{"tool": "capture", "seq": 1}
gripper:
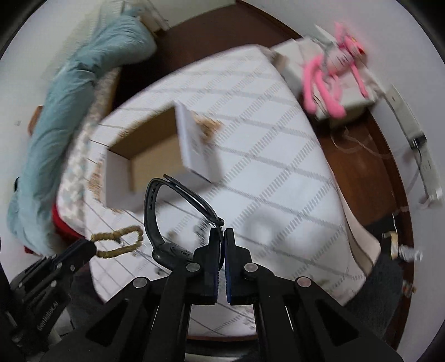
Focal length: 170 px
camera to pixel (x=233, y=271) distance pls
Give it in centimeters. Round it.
Pixel (x=233, y=271) sits about 8 cm away.
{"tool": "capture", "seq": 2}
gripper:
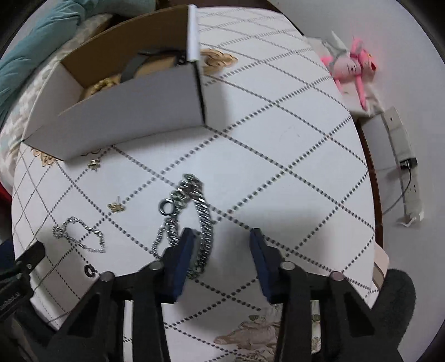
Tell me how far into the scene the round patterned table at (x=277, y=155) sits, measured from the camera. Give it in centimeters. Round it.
The camera is 14 cm from the round patterned table at (x=277, y=155).
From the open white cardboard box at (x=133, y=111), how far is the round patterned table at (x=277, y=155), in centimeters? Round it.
It's about 12 cm.
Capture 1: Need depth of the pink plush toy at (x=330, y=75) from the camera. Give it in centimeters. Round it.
46 cm.
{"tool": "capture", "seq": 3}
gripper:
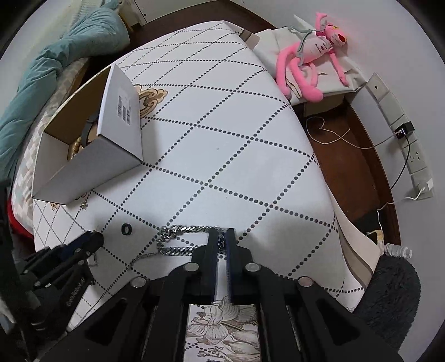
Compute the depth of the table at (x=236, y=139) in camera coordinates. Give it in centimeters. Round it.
Somewhere near 16 cm.
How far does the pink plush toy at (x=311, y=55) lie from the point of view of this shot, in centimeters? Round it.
Approximately 41 cm.
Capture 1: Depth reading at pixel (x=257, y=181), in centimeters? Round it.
Pixel (x=257, y=181) sits about 24 cm away.
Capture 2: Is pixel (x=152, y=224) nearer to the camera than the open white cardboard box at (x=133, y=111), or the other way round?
The closer one is the open white cardboard box at (x=133, y=111).
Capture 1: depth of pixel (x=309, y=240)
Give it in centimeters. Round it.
Close to 20 cm.
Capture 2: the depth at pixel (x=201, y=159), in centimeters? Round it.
The camera is 14 cm from pixel (x=201, y=159).
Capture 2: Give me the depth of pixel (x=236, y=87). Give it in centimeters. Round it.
The depth is 15 cm.
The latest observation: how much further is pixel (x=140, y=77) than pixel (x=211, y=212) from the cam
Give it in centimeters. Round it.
Roughly 6 cm.
